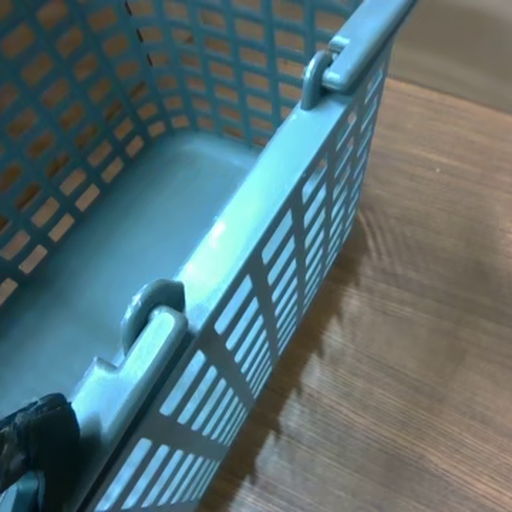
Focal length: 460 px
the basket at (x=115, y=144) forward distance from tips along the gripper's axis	373 mm.
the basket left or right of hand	Left.
